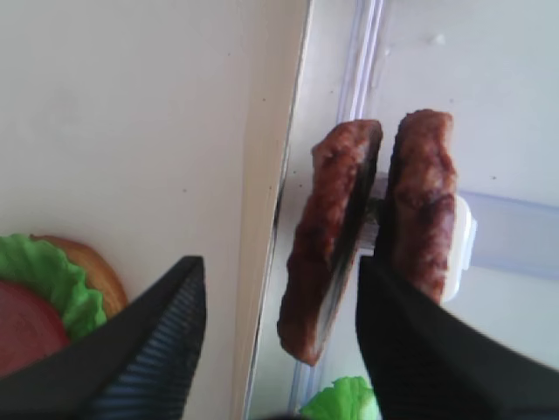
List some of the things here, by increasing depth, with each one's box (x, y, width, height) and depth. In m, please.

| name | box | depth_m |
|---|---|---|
| clear plastic container | [247, 0, 312, 418] | 0.188 |
| green lettuce | [300, 377, 79, 43] | 0.201 |
| green lettuce | [0, 234, 107, 106] | 0.220 |

